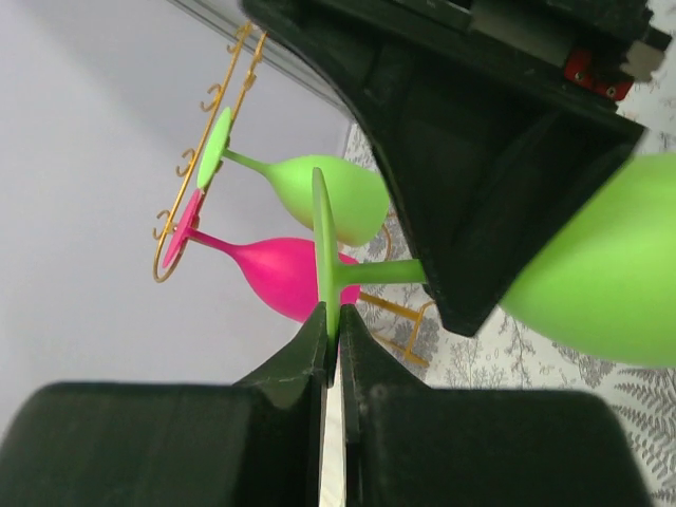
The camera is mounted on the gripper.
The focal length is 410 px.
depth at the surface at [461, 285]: 133 millimetres.
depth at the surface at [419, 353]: 538 millimetres.
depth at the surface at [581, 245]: 125 millimetres.
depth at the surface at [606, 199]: 123 millimetres.
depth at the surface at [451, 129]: 111 millimetres.
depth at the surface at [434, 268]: 129 millimetres.
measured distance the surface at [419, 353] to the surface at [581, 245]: 433 millimetres.
